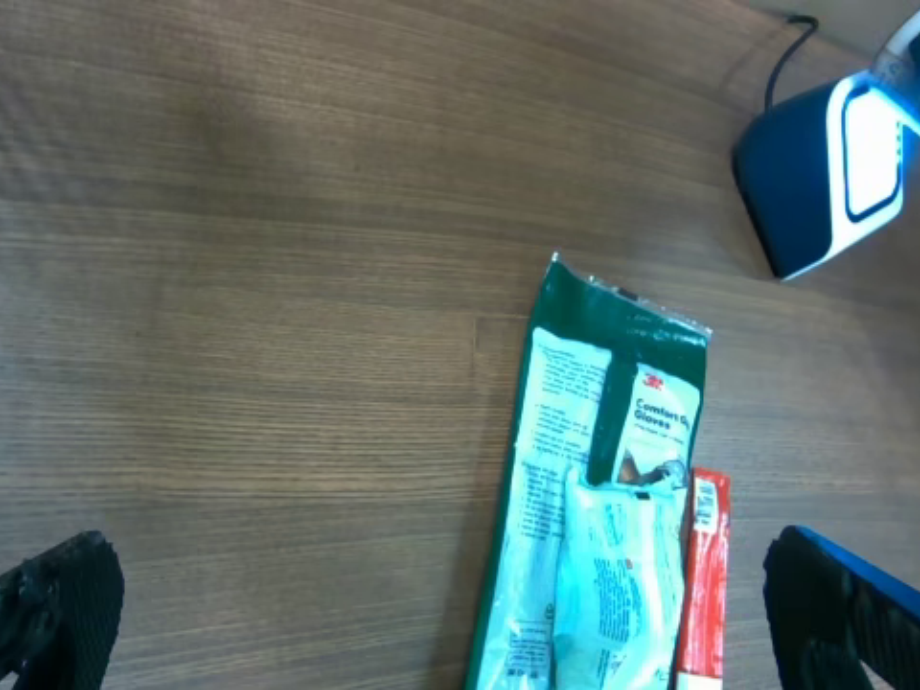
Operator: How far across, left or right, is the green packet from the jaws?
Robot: right: 10.2cm
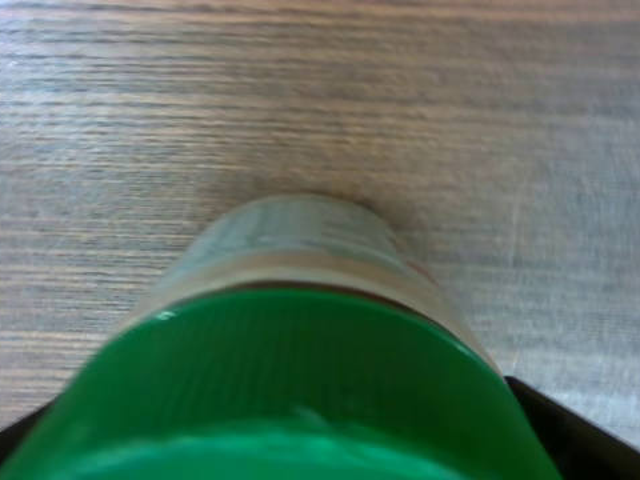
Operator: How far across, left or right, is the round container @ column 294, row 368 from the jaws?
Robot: left: 0.1cm
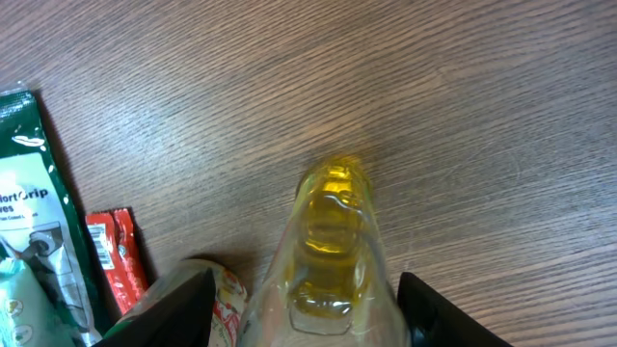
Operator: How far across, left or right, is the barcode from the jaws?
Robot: left: 14.6cm
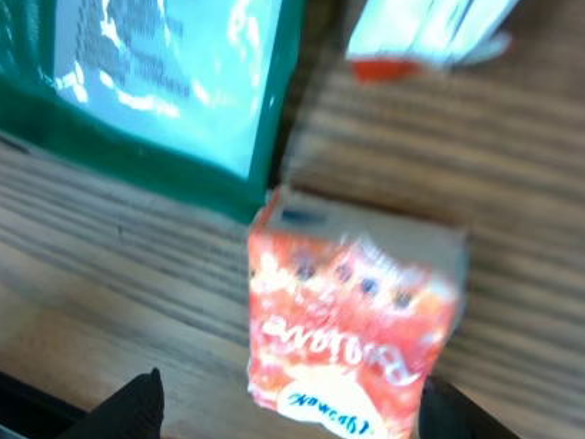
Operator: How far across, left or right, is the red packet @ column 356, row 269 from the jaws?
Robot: right: 1.6cm
